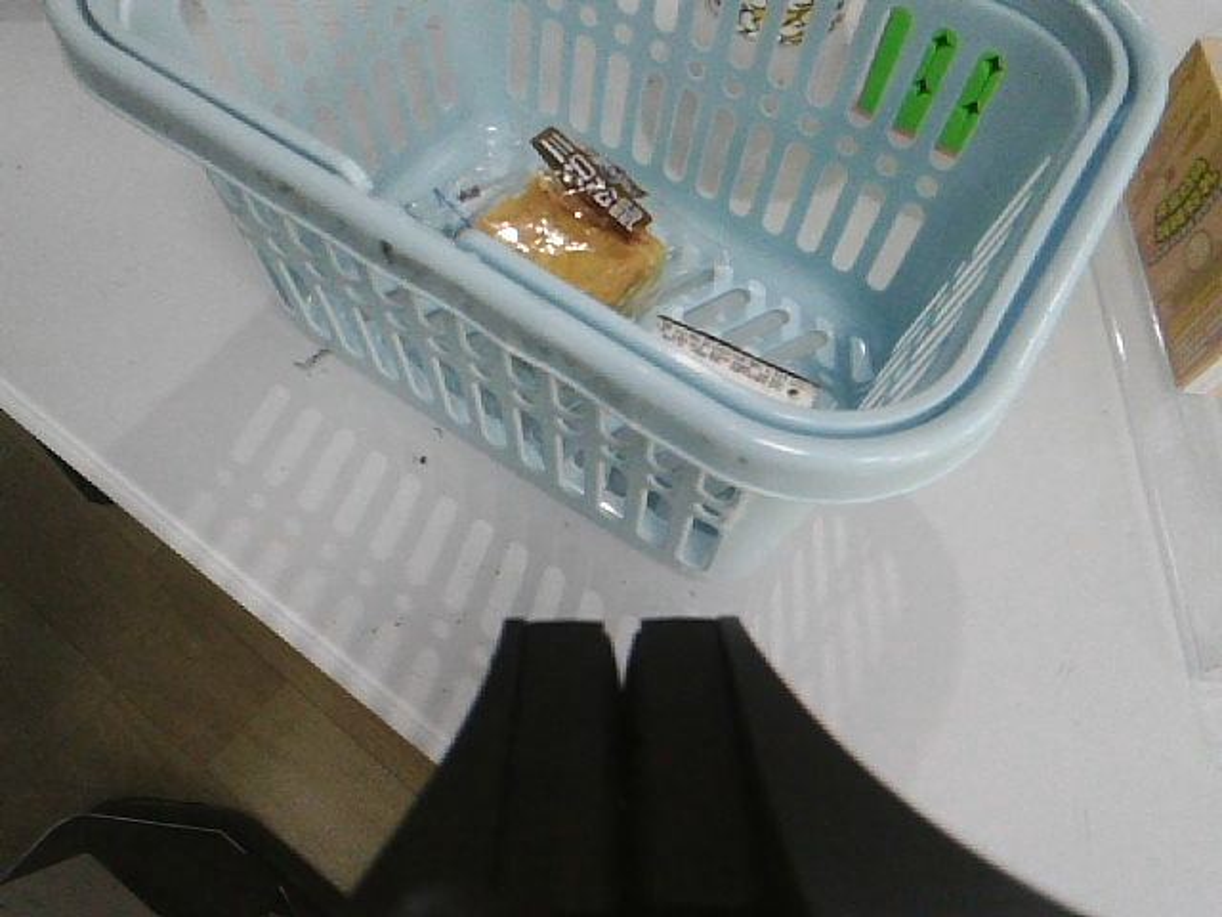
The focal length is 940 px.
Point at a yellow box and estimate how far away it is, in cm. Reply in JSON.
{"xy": [1173, 195], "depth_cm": 46.8}
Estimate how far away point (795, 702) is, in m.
0.092
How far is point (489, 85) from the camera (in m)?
0.485
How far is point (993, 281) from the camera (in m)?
0.261
